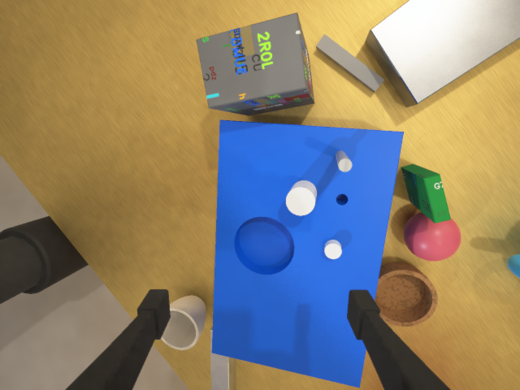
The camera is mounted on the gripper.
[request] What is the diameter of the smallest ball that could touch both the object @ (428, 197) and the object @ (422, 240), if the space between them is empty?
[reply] 6 mm.
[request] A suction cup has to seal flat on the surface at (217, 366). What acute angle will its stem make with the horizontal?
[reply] 90°.
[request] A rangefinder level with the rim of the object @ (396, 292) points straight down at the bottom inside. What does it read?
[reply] 18 mm.
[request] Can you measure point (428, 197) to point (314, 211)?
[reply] 79 mm.
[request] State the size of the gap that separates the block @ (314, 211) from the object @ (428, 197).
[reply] 18 mm.
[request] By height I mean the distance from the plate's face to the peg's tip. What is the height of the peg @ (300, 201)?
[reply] 28 mm.
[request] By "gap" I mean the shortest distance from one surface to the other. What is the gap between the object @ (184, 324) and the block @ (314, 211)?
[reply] 25 mm.
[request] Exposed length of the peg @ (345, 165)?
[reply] 65 mm.
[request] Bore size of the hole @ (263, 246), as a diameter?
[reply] 50 mm.
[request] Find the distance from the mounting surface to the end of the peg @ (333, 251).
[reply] 8 mm.
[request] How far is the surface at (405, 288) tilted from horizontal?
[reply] 0°.
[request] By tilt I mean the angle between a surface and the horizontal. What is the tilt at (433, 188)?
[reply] 0°.
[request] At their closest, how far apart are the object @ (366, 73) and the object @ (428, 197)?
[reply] 71 mm.
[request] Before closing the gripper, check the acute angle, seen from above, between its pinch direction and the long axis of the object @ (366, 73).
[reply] 37°.
